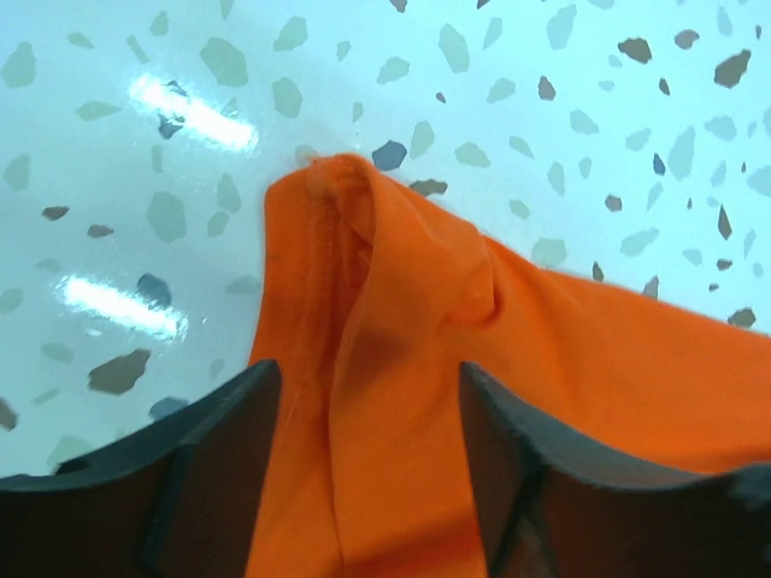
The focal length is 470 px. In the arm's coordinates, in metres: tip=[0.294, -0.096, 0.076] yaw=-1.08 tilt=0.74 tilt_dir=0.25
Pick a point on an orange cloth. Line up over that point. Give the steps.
Orange cloth: at (387, 289)
Where the gripper would land: (348, 339)
Error right in the image ≈ 0.013 m
Error up in the image ≈ 0.022 m
Image right, in the arm's axes = (cos(yaw), sin(yaw)) = (cos(-1.08), sin(-1.08)) = (0.471, -0.882)
Image up, in the arm's axes = (-sin(yaw), cos(yaw)) = (0.882, 0.471)
Move = error right · image right + error up · image up = 0.013 · (0.471, -0.882) + 0.022 · (0.882, 0.471) = (0.026, -0.001) m
Target = tip + move = (0.294, -0.096) + (0.026, -0.001) = (0.320, -0.097) m
Length of the move = √(0.026² + (-0.001)²) = 0.026 m
Already lined up (within 0.02 m)? 0.026 ≥ 0.02, so no
